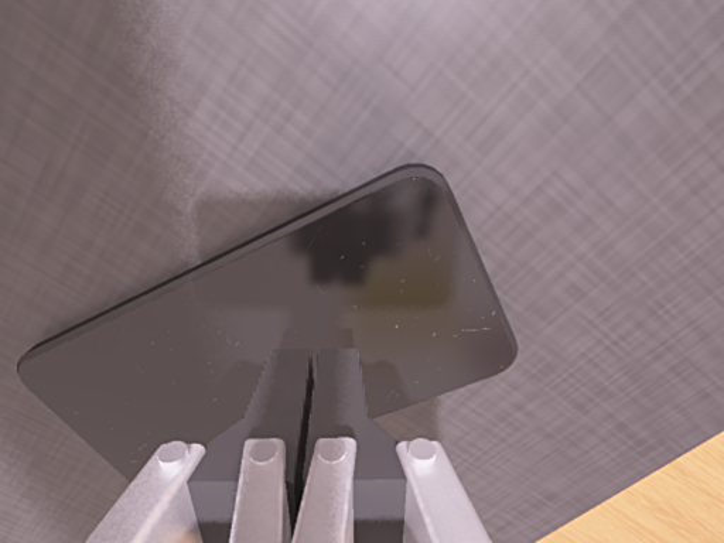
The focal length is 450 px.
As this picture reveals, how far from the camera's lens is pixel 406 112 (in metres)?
0.116

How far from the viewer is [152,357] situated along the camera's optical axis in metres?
0.146

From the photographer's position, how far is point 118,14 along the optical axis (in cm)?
10.8

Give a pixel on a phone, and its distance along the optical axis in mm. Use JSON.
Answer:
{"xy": [284, 292], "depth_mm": 133}

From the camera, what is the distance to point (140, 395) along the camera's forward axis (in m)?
0.153

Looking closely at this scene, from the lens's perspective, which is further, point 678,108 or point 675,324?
point 675,324

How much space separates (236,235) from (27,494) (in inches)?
6.39

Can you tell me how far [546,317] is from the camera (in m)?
0.144

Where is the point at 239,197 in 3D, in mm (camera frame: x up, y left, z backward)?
(21, 35, -128)

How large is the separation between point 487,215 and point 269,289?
0.067 m

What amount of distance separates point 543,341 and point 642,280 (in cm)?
3.5

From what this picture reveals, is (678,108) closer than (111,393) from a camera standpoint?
Yes

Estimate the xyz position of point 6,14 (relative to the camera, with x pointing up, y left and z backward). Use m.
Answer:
(0.062, 0.086, -0.108)

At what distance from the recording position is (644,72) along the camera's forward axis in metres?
0.111

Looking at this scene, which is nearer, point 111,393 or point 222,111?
point 222,111

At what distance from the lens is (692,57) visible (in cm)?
10.9

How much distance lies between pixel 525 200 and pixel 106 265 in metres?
0.128

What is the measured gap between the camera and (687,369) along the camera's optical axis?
6.00 inches
